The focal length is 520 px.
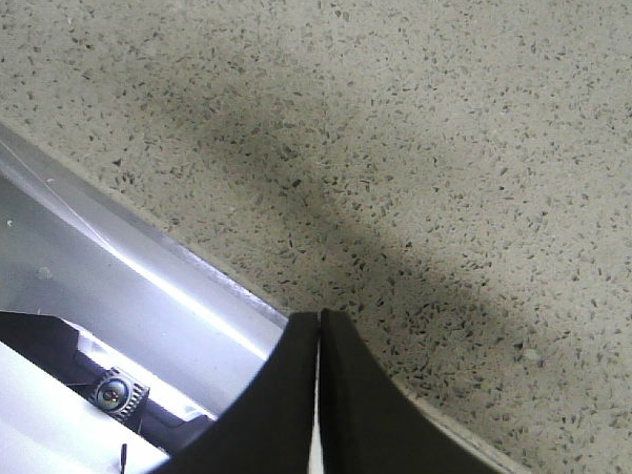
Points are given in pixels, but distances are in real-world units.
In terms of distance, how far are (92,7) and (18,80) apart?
1.57 inches

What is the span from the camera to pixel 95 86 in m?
0.189

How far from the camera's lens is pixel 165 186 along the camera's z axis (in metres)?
0.182

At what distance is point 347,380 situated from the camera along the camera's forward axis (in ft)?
0.274

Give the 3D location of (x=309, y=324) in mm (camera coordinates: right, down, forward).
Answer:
(-1, 18, 105)

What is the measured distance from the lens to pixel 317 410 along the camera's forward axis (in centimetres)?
10.0

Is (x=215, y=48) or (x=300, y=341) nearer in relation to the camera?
(x=300, y=341)

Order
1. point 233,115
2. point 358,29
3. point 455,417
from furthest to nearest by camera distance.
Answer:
point 358,29
point 233,115
point 455,417

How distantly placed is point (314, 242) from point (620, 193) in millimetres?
124

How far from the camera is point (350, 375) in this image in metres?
0.085

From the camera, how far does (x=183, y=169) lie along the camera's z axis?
18.5 cm

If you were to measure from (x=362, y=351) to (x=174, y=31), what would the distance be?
0.159 meters

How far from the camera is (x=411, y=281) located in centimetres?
18.3

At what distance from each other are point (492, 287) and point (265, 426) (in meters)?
0.136

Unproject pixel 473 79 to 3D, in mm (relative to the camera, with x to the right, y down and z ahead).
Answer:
(66, -66, 215)

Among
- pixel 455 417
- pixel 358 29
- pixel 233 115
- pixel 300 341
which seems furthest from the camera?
pixel 358 29

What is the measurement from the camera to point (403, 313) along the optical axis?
17.9cm

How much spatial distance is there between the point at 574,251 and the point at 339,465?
162mm

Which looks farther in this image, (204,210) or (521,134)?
(521,134)

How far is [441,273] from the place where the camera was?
18.6 cm

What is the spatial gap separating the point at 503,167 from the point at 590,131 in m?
0.043

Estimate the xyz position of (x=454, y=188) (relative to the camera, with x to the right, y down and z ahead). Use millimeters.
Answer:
(53, -19, 198)

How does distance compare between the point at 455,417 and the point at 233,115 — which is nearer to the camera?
the point at 455,417
